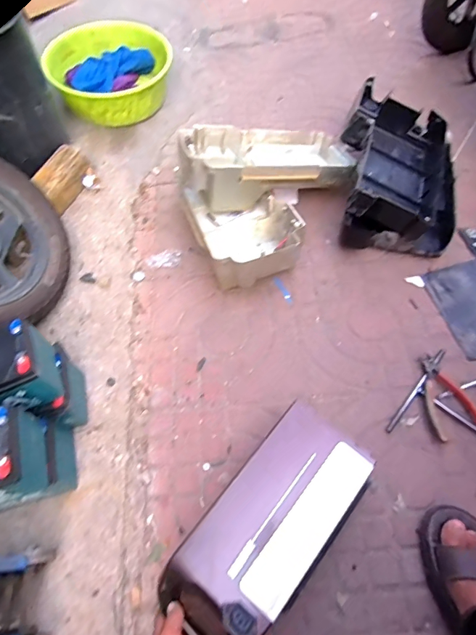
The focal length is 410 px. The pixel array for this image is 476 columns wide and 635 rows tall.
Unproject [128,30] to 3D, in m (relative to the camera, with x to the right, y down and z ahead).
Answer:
(-0.308, -0.808, 1.159)

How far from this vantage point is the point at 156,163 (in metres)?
1.100

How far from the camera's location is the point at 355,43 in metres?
1.265

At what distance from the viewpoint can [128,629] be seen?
591mm

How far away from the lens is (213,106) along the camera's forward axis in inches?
47.13

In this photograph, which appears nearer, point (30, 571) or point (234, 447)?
point (30, 571)

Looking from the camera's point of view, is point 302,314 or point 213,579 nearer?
point 213,579

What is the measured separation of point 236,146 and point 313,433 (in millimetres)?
682

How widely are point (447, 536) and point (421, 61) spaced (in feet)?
4.094

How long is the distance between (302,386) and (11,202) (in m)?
0.666

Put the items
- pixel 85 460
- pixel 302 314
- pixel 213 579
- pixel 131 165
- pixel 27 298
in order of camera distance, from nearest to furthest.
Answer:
pixel 213 579 < pixel 85 460 < pixel 27 298 < pixel 302 314 < pixel 131 165

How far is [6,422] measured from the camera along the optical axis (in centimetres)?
51.1

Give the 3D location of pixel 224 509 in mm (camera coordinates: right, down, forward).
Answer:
(-19, 268, 574)

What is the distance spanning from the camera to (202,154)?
0.976 meters

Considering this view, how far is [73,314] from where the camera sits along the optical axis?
82.9cm

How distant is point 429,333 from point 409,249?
188mm

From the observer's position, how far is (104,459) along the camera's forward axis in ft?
2.250

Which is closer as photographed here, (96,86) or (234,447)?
(234,447)

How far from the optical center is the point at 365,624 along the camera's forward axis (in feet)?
1.924

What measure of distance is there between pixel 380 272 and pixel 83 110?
34.01 inches

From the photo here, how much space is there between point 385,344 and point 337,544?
360 millimetres

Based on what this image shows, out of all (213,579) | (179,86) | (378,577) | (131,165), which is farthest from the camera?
(179,86)

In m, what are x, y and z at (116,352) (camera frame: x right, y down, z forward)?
(-0.233, 0.066, 0.788)
